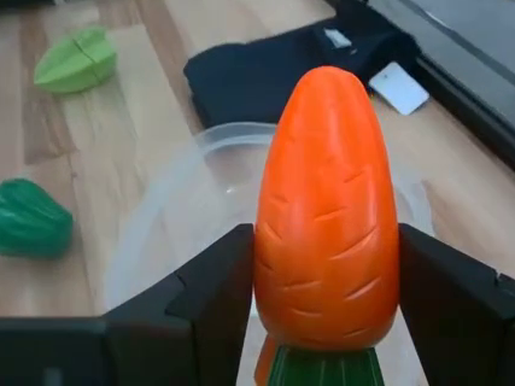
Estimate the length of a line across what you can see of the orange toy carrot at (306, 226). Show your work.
Physical size: about 3.7 cm
Edges: (255, 226), (397, 226)
Size in the image = 397 - 255 = 142 px
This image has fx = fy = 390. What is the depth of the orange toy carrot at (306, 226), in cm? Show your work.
Distance = focal length * physical size / size in the image = 390 * 3.7 / 142 = 10.2 cm
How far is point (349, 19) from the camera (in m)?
0.406
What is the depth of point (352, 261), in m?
0.093
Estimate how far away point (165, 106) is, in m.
0.363
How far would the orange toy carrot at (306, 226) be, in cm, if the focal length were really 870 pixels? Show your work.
Distance = focal length * physical size / size in the image = 870 * 3.7 / 142 = 22.7 cm
